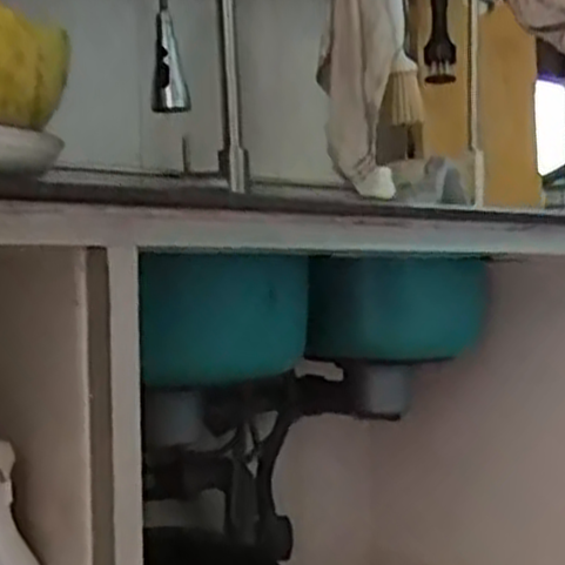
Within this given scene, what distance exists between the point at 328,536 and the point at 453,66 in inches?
31.82

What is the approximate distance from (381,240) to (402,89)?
20.36 inches

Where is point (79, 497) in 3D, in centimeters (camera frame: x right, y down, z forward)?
(-20.8, 22.0, 94.6)

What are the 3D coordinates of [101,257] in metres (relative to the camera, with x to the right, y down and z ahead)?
(-0.153, -0.020, 0.794)

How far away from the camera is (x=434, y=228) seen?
1.02 metres

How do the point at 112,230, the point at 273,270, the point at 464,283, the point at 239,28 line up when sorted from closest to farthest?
the point at 112,230, the point at 273,270, the point at 464,283, the point at 239,28

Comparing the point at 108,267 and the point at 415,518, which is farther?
the point at 415,518

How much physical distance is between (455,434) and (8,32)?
113.0 cm

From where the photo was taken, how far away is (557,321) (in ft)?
5.34

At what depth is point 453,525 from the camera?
63.23 inches

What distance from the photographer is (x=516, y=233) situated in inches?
43.49

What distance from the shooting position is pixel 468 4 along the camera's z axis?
61.62 inches

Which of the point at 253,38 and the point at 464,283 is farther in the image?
the point at 253,38

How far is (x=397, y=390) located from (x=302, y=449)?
0.31 m

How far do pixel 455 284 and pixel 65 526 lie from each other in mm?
662

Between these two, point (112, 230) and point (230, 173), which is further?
point (230, 173)

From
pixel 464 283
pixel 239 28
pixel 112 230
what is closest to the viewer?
pixel 112 230

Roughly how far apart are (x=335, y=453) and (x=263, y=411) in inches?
9.20

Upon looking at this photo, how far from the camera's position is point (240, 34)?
1486 millimetres

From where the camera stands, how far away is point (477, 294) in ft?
4.42

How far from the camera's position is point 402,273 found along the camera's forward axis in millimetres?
1284

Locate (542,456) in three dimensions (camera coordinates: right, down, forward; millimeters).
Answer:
(453, 303, 1614)

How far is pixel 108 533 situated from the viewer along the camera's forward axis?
0.81 metres
